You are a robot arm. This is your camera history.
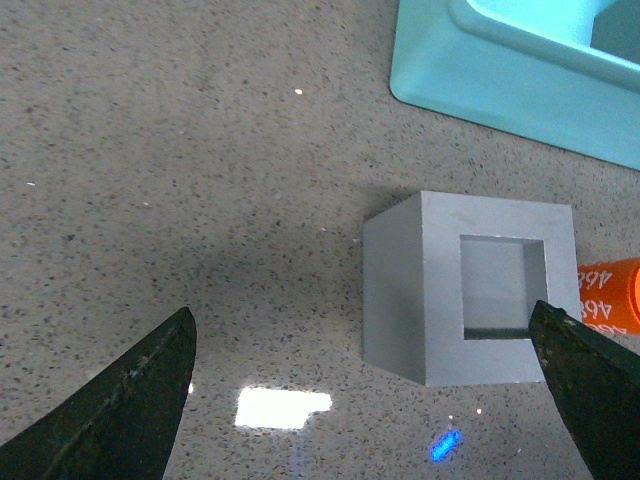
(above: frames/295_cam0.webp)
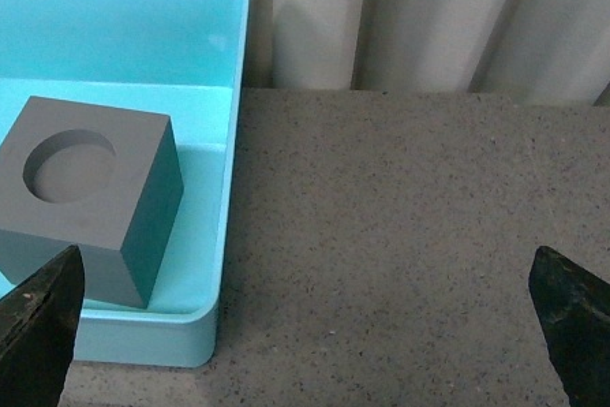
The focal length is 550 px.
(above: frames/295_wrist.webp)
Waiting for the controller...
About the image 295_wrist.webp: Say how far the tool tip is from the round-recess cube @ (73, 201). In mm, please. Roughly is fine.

Approx. 221 millimetres.

